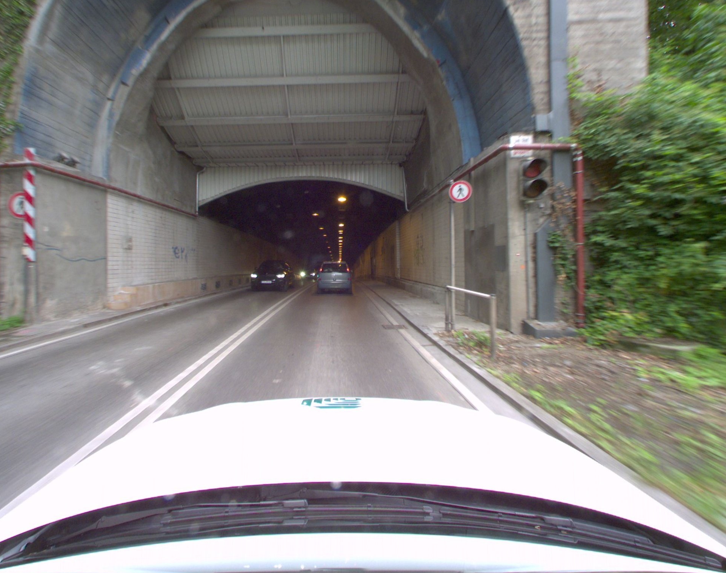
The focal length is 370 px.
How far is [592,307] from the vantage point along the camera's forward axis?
23.8 ft

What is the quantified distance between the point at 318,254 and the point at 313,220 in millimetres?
39237

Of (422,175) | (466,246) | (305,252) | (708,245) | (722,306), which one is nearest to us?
(722,306)

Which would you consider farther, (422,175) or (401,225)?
(401,225)

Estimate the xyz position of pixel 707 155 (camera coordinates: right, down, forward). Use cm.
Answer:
(558, -214, 650)

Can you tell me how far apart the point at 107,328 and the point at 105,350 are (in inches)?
90.9

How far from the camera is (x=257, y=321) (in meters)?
9.00

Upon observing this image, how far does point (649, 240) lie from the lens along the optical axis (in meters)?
6.69

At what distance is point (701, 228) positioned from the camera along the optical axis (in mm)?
6244

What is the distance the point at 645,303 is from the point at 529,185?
8.72 feet

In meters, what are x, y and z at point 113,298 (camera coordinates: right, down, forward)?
(-7.45, 0.36, 10.25)

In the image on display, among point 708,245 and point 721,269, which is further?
point 708,245

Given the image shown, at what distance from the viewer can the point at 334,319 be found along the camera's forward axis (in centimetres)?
964

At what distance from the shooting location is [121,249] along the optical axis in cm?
1056

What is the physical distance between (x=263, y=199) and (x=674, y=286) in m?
17.5

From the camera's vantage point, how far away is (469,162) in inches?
349

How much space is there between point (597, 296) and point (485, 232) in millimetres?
2393

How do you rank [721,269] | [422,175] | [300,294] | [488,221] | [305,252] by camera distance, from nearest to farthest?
[721,269], [488,221], [422,175], [300,294], [305,252]

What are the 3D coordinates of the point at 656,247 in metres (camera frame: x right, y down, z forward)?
(4.71, -0.66, 6.50)

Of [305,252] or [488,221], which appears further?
[305,252]

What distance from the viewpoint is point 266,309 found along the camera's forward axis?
11473 millimetres

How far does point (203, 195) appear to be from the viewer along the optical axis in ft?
53.0

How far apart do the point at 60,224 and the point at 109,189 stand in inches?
82.5
